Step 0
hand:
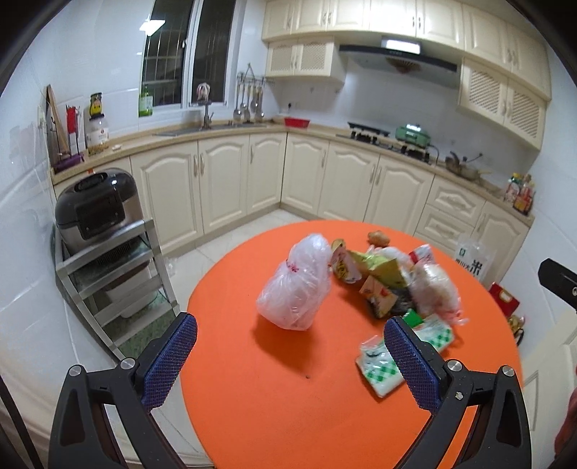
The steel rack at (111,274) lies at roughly 0.65 meters from the camera.
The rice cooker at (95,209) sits 0.56 meters from the camera.
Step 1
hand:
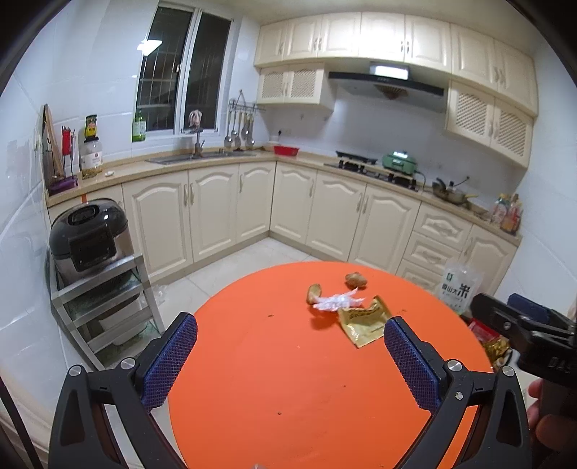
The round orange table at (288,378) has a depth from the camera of 0.28 meters.
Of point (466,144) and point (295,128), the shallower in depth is point (466,144).
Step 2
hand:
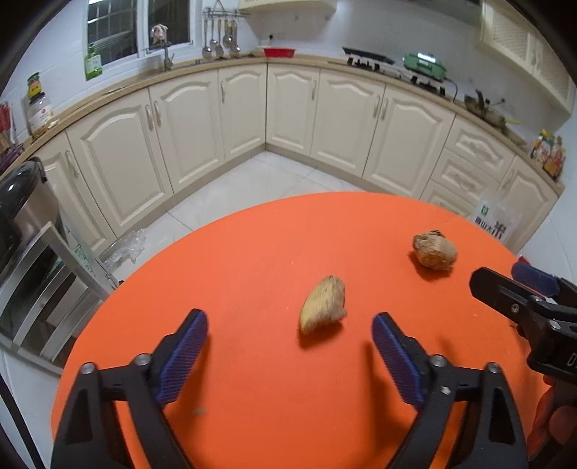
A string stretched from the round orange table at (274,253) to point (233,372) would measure 0.11 meters.
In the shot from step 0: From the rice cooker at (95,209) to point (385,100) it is 2.27 meters.
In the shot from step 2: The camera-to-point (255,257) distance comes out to 0.20 meters.
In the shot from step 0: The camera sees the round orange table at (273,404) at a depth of 0.20 meters.
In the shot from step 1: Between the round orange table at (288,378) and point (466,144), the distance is 2.20 meters.
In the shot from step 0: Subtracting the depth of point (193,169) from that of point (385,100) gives 0.25 meters.
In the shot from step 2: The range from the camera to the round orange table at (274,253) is 0.20 meters.
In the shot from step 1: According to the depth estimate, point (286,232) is 2.19 meters from the camera.
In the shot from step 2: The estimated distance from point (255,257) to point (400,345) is 0.14 meters.
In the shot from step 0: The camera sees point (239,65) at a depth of 1.68 meters.
